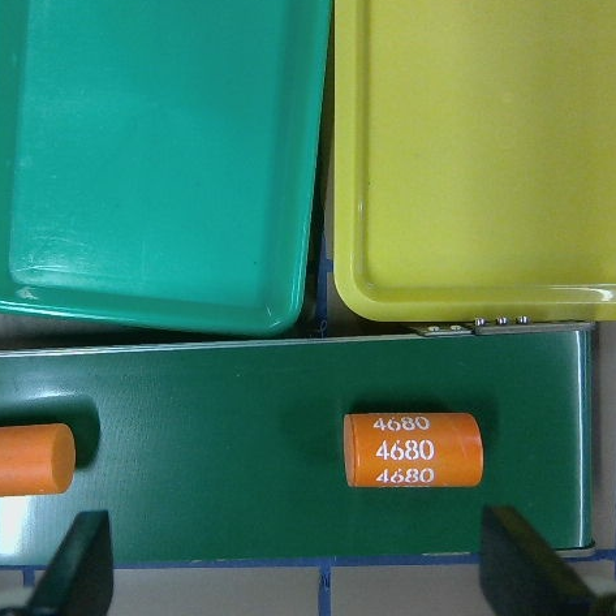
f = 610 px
### Keeping the camera still, which direction would the teal tray at pixel x=149, y=117 have to move to be centred left-to-right in the image? Answer left or right.
Right

### Gripper needs clearance from the yellow tray at pixel x=499, y=113. Right or left?
Left

